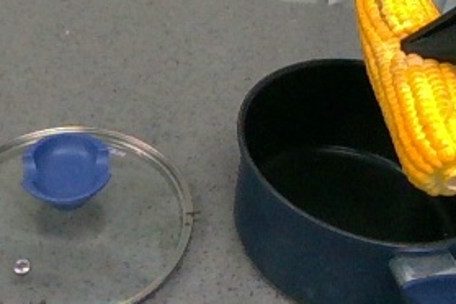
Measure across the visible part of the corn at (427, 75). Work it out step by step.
True size ≈ 4.2 cm
Endpoints: (377, 94), (455, 65)
Size in the image = √((455 − 377)² + (94 − 65)²) = 83 px
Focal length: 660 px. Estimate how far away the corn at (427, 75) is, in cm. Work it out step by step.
Distance = focal length × true size ÷ size in the image = 660 × 4.2 ÷ 83 = 33.4 cm
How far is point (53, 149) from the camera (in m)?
0.434
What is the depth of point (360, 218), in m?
0.462
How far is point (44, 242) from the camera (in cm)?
43.2
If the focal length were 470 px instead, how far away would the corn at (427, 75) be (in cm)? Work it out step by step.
Distance = focal length × true size ÷ size in the image = 470 × 4.2 ÷ 83 = 23.8 cm
